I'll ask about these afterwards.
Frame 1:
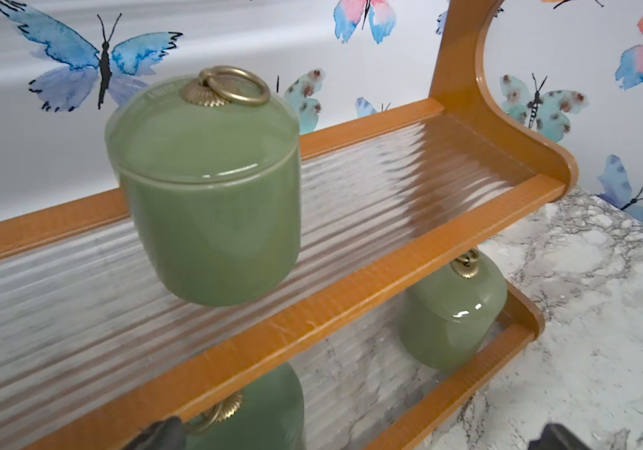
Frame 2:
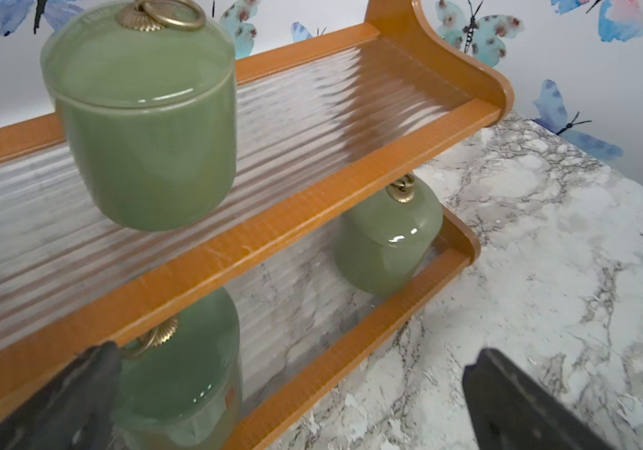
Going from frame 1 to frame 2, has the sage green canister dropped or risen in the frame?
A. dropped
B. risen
B.
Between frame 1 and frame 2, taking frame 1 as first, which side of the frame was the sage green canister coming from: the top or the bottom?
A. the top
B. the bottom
B.
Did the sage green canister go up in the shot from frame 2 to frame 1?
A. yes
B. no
B.
